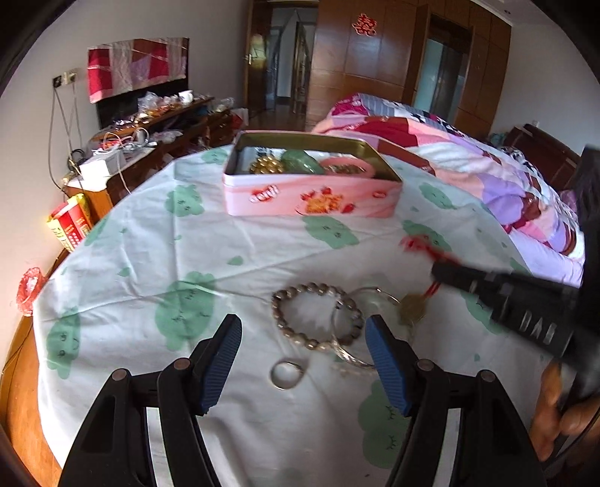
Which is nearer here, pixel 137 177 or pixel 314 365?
pixel 314 365

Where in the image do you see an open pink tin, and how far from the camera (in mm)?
(311,187), 220 mm

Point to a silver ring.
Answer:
(287, 375)

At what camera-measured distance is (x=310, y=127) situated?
2656mm

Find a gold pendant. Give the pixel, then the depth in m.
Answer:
(413, 309), 0.169 m

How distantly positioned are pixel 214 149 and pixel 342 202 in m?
0.248

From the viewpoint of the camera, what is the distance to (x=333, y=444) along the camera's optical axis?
9.8 cm

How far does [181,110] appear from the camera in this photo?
1.003 meters

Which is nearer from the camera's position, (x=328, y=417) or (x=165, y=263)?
(x=328, y=417)

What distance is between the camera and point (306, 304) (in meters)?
0.168

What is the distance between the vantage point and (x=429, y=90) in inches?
95.72

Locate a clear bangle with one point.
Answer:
(351, 333)

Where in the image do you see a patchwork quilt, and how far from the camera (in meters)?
[469,150], 0.594 meters

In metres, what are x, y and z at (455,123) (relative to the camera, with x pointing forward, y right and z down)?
(2.054, 1.931, -1.697)

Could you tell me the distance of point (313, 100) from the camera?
8.157 ft

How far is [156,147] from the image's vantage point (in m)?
0.944

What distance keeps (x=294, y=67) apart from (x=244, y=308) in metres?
4.345

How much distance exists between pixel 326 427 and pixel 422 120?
1.425 meters

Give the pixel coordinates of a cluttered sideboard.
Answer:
(150, 131)

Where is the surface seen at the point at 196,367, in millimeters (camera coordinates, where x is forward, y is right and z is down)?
(70, -38, 39)

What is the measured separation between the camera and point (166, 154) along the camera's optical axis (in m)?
1.121

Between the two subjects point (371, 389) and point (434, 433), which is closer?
point (434, 433)

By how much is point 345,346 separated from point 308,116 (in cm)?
319.1
